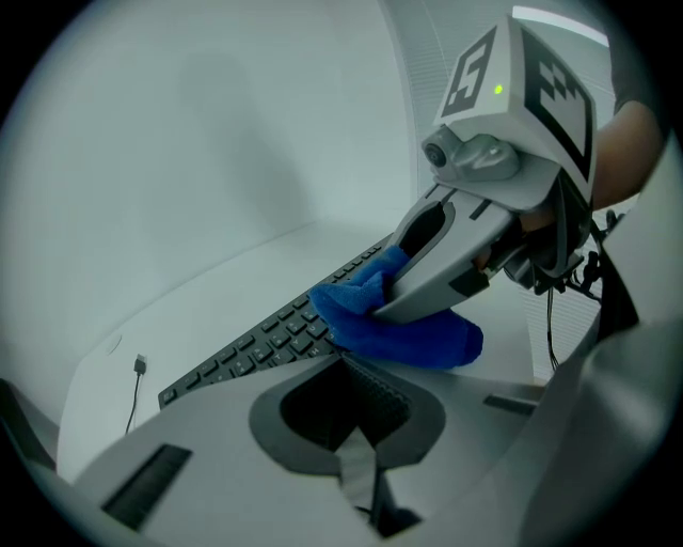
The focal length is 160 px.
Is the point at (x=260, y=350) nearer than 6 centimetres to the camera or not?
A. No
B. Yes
A. No
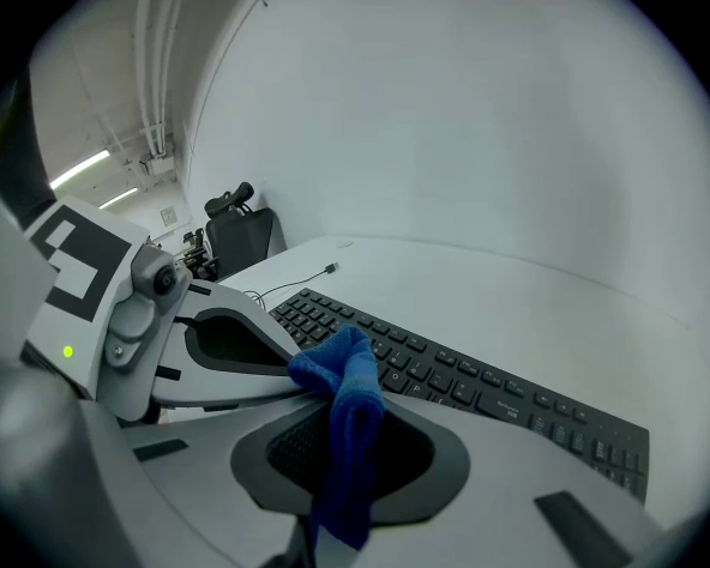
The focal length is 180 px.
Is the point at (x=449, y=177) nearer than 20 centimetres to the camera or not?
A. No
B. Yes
A. No
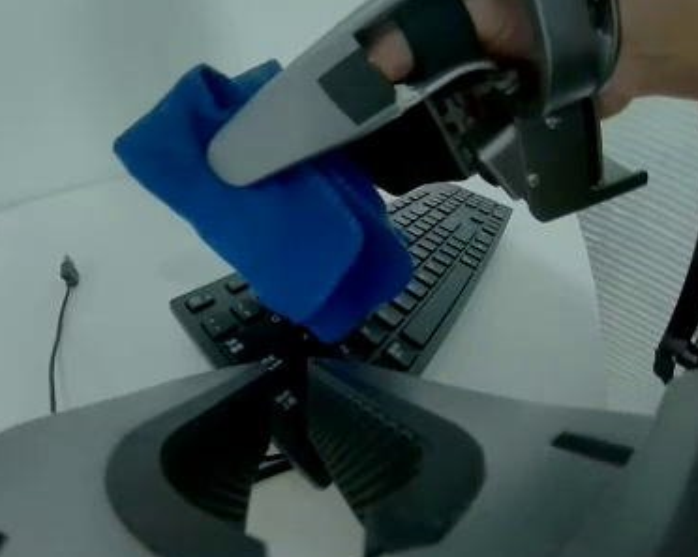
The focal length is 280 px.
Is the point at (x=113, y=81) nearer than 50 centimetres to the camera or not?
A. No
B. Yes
B. Yes
